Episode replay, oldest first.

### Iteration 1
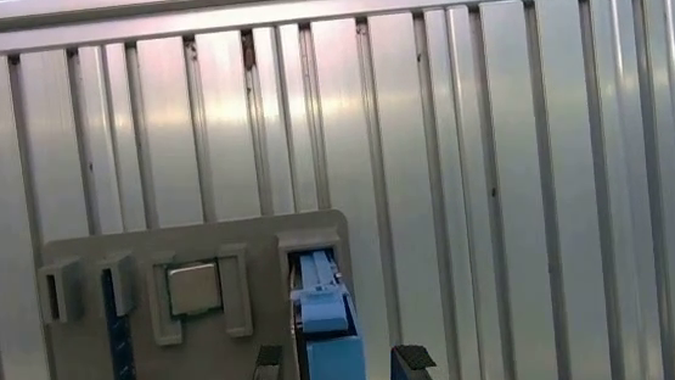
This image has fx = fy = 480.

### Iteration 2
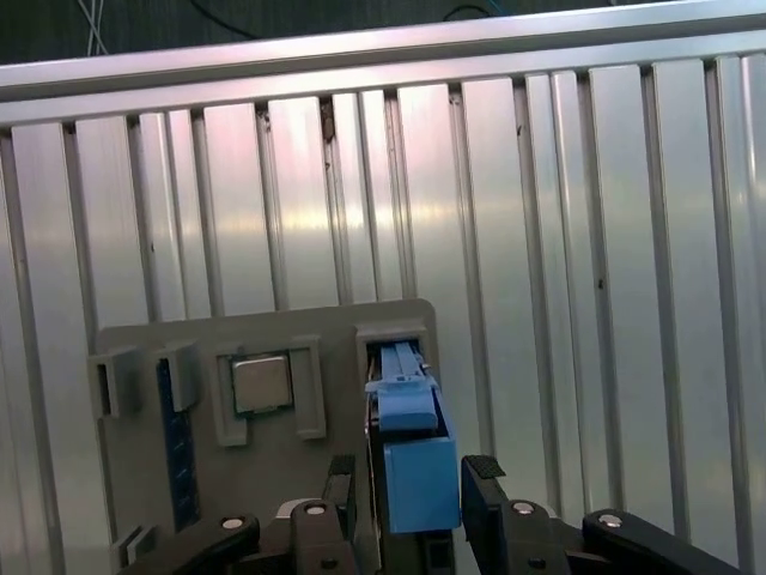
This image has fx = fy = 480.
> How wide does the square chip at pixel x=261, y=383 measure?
3.2 centimetres
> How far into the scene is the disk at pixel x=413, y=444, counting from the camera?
13.6 centimetres
